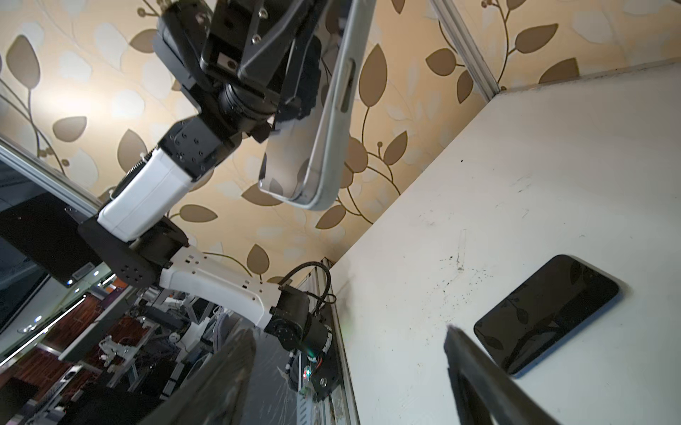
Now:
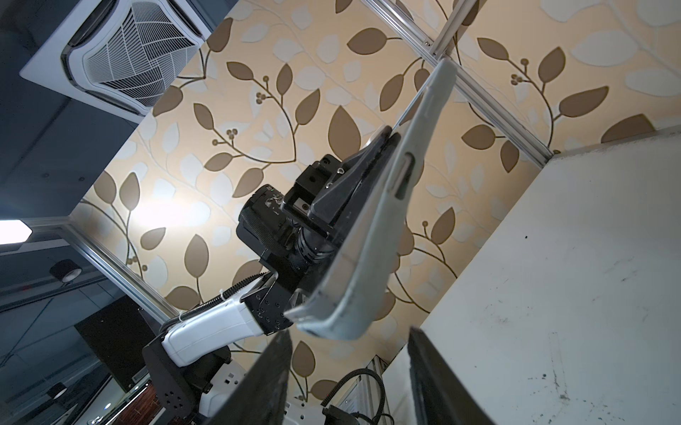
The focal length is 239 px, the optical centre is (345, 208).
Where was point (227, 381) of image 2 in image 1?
[187, 261]
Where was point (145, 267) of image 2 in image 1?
[65, 161]
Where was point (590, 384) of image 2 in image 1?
[479, 259]
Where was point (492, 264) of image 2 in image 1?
[430, 182]
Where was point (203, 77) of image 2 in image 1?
out of view
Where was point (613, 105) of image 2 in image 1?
[556, 45]
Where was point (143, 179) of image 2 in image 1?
[41, 47]
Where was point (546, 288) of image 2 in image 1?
[467, 199]
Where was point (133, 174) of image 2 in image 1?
[23, 38]
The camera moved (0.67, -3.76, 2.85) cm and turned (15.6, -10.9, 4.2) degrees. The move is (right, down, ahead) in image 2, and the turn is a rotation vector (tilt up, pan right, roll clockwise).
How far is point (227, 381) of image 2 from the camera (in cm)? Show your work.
Match in image 1: (187, 261)
Lens distortion: small, but non-square pixels can throw off triangulation
Depth by eye ≈ 39.1 cm
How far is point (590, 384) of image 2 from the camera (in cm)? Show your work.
Match in image 1: (479, 259)
Lens distortion: small, but non-square pixels can throw off triangulation
Depth by eye ≈ 27.7 cm
